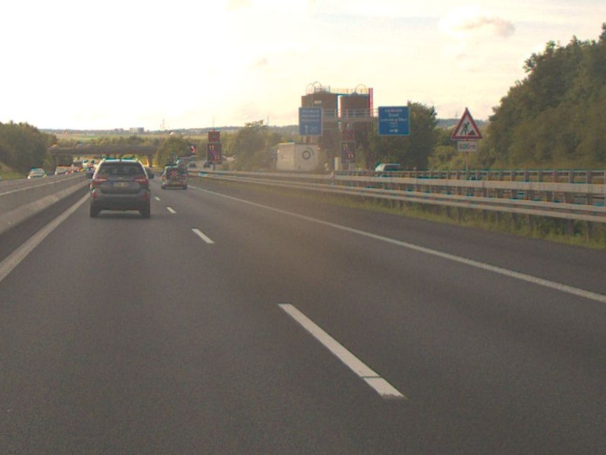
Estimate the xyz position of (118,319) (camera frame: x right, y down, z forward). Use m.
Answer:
(-1.86, 0.89, 13.01)

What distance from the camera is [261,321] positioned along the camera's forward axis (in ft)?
42.6

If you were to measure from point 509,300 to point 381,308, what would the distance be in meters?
1.86

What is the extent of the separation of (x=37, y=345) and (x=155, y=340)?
3.65 ft

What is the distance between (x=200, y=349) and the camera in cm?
1106

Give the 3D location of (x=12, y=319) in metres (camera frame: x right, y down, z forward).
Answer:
(-2.92, 0.89, 12.92)

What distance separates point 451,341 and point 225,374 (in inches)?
110

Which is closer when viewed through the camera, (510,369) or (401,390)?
(401,390)

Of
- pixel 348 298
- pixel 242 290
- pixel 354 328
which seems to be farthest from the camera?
pixel 242 290

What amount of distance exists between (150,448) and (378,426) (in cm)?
153

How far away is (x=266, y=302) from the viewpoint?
14.9 metres

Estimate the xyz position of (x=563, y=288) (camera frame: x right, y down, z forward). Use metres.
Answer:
(3.25, 0.72, 16.94)

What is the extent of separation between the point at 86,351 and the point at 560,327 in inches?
188

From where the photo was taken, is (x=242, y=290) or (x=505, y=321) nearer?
(x=505, y=321)

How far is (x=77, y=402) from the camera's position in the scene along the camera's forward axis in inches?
331

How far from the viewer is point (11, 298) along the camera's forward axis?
14845mm

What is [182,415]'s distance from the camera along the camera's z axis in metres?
8.08

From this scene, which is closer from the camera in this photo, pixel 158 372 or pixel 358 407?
pixel 358 407

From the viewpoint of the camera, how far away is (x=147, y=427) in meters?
7.73

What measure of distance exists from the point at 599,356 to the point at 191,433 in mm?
4579

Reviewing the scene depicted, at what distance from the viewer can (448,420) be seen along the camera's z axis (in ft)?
27.1

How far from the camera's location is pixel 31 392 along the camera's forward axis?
29.1 ft

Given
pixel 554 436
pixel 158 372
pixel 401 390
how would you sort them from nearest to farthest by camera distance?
pixel 554 436 < pixel 401 390 < pixel 158 372
